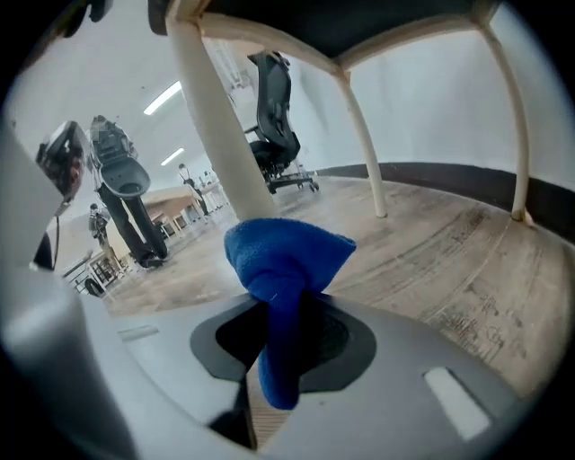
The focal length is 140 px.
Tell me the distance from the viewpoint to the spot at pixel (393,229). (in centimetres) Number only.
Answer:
25
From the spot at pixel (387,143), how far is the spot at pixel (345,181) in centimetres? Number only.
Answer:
42
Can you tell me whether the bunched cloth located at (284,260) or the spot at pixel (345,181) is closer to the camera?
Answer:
bunched cloth located at (284,260)
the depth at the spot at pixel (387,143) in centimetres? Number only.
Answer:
42
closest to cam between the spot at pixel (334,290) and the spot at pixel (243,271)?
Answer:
spot at pixel (243,271)
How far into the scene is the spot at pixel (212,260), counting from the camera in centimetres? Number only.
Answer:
51
